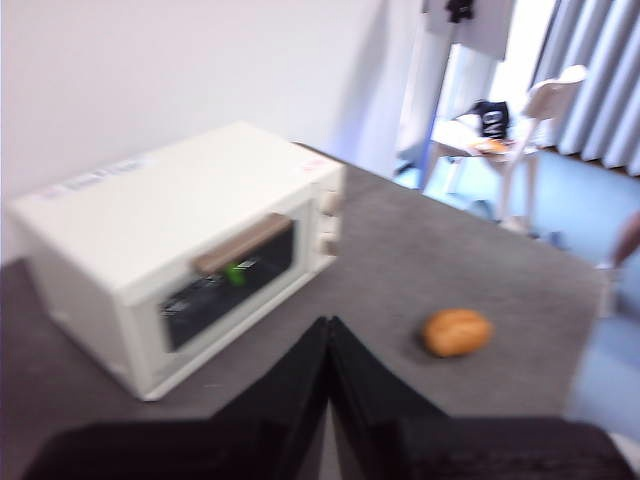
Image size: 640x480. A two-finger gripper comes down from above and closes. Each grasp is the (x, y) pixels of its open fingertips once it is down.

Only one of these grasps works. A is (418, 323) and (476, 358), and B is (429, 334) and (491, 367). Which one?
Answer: A

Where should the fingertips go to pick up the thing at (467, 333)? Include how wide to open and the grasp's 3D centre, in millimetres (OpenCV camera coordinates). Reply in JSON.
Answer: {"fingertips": [[422, 323], [485, 349]], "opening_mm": 90, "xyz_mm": [178, 135, 642]}

